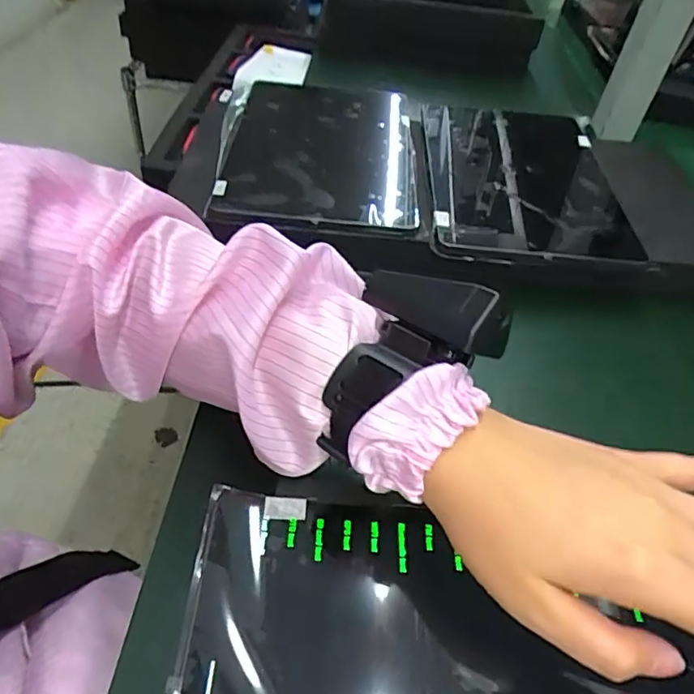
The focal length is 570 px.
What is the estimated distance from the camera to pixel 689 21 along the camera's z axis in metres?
0.729

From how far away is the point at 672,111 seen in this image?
81.2cm

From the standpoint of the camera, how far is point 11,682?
30.9 cm

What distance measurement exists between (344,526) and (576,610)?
11.0 cm

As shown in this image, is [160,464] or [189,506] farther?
[160,464]

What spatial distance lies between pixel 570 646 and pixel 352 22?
86.4cm

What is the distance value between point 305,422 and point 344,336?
0.142 feet

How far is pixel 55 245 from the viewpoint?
0.258 meters

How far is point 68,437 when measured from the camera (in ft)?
3.728

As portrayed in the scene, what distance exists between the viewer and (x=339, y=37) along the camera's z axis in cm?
88.0

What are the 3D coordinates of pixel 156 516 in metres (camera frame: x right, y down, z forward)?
(-0.371, 0.330, 1.107)

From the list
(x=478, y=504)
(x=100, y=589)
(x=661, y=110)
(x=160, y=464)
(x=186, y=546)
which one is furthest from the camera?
(x=160, y=464)

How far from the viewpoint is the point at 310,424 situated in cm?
25.4

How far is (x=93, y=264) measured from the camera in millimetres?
258

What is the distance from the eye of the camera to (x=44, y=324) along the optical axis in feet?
0.855

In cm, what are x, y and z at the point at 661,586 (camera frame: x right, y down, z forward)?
(10.8, 8.2, 19.6)

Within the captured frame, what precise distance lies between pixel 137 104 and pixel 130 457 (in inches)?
26.68

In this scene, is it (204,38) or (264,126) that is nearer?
(264,126)

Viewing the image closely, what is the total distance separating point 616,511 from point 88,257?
241mm

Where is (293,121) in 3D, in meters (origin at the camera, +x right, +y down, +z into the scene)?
(-0.050, -0.212, 0.535)

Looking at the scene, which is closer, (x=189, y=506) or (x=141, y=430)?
(x=189, y=506)

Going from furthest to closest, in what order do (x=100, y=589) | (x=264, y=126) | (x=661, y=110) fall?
(x=661, y=110)
(x=264, y=126)
(x=100, y=589)

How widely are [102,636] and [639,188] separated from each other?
67.2cm
